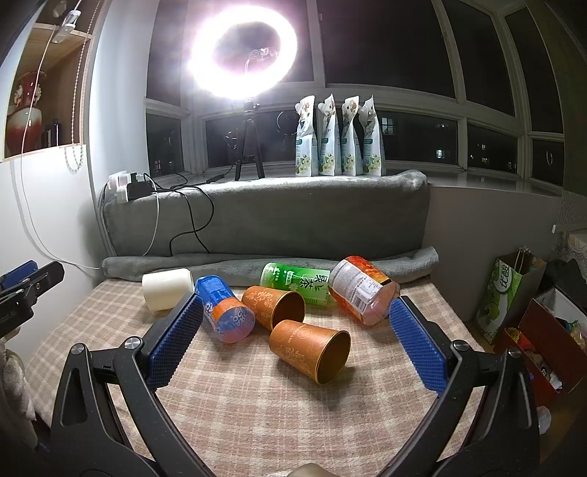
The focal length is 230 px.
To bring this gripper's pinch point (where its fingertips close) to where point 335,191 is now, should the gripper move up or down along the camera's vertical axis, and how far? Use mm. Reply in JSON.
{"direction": "up", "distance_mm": 115}

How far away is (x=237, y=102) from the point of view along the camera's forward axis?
3.483ft

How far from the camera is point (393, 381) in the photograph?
8.51 inches

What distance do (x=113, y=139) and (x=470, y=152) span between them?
1824 millimetres

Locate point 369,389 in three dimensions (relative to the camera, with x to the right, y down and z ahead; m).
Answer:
(0.089, 0.189, 0.212)

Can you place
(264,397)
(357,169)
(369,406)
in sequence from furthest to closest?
1. (357,169)
2. (264,397)
3. (369,406)

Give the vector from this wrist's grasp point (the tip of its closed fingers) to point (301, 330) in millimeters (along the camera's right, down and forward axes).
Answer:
(6, 81, 123)

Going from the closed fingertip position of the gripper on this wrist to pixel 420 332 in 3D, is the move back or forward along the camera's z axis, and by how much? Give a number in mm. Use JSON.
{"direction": "back", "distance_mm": 54}

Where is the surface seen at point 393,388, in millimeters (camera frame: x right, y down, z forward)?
(119, 189, 205)

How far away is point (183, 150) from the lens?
1107mm

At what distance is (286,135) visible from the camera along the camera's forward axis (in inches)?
46.09

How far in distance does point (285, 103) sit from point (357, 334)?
1.13 meters

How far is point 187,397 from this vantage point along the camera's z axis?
20.2 cm

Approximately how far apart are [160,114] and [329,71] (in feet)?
2.97

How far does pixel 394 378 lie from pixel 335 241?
0.30 m

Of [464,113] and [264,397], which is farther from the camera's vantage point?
[464,113]

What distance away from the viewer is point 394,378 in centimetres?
22.0

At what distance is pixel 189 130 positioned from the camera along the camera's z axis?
3.544 ft

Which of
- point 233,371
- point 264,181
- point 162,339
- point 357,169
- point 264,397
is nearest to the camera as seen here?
point 162,339

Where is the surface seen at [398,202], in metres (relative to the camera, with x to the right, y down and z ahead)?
(0.214, -0.060, 0.432)

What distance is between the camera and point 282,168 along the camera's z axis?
119.5 centimetres

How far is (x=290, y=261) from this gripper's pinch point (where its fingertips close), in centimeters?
31.5

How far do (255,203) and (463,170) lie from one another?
4.416ft

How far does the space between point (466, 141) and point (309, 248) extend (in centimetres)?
131.0

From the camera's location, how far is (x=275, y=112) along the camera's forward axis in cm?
112.1

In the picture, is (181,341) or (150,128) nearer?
(181,341)

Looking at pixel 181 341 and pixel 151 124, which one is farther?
pixel 151 124
